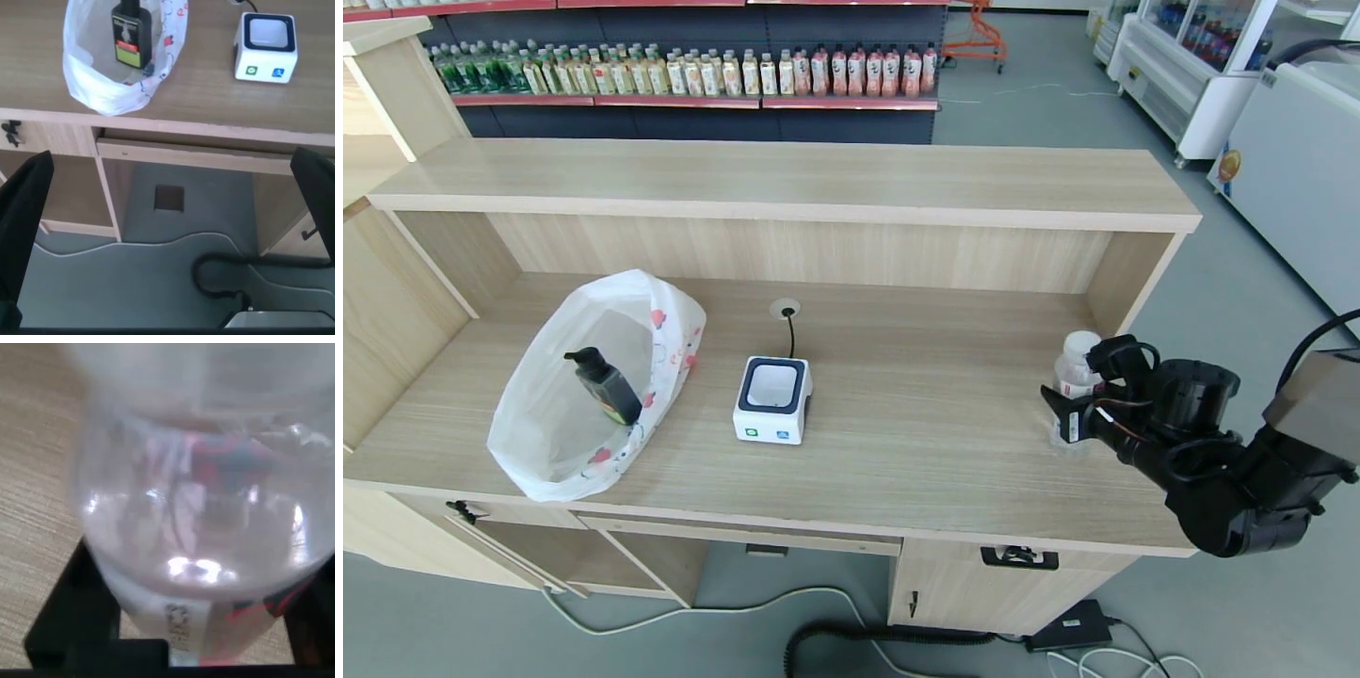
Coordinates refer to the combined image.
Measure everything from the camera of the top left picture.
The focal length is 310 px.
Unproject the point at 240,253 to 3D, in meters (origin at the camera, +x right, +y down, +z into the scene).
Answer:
(0.260, 0.313, 1.130)

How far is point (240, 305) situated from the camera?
40.87 inches

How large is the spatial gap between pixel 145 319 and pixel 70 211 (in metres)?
0.441

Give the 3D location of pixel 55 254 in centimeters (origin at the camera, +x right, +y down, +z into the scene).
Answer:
(-41.4, 32.1, 108.9)

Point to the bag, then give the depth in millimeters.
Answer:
(92, 84), 436 millimeters

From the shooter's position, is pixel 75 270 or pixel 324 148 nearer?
pixel 324 148

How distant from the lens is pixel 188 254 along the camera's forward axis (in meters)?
1.115

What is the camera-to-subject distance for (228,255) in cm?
112.2

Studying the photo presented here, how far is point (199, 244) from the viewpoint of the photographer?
1139 mm

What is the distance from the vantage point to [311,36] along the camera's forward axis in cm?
66.3

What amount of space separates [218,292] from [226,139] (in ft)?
2.155

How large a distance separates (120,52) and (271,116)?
11.45 inches

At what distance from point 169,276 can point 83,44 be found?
82.5 centimetres

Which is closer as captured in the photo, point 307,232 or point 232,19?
point 232,19

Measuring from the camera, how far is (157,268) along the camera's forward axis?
1083mm

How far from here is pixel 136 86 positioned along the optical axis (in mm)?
450

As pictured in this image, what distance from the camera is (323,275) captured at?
1118 millimetres

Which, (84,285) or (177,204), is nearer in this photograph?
(84,285)
